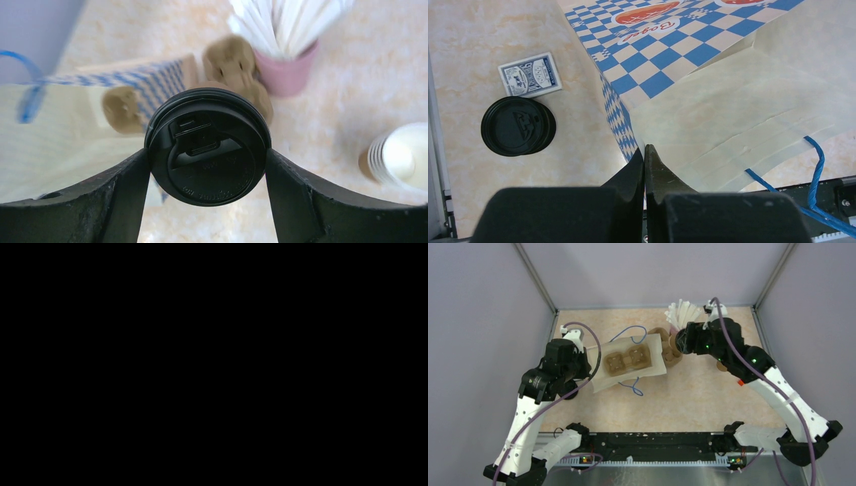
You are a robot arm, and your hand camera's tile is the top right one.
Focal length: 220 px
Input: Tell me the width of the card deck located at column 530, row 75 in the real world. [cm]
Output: approximately 9.2 centimetres
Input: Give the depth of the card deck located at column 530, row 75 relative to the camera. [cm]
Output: approximately 37.0 centimetres
